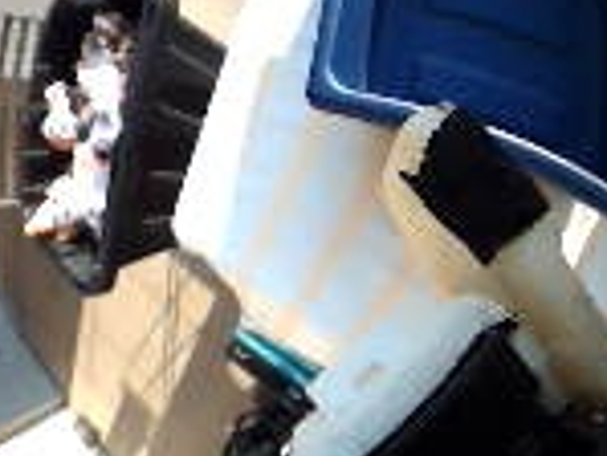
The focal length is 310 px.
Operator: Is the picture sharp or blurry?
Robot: It is blurry and low in detail, with some very bright areas.
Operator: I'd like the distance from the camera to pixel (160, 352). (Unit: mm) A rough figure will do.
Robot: 1521
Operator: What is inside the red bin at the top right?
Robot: The bin at the top right is blue, not red, and no contents can be seen in it.
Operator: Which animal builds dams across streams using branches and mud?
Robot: A beaver
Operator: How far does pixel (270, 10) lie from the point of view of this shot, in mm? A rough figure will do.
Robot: 279
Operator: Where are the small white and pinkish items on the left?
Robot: They are in the black crate.
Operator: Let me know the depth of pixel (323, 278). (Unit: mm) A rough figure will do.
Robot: 302
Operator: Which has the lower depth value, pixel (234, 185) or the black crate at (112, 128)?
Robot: pixel (234, 185)
